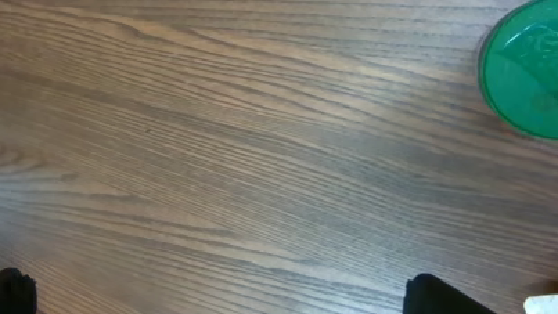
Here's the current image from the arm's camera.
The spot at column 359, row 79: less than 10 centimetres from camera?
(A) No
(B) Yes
A
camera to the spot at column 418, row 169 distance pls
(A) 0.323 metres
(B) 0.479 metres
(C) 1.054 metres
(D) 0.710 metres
A
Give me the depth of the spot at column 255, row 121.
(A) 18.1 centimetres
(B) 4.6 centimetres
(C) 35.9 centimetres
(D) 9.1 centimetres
C
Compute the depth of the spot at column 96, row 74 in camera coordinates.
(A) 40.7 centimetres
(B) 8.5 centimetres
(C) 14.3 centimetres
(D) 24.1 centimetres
A
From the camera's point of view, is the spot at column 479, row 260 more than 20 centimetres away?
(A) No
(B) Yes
B
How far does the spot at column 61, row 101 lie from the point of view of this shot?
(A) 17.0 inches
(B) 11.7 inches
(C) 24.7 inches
A
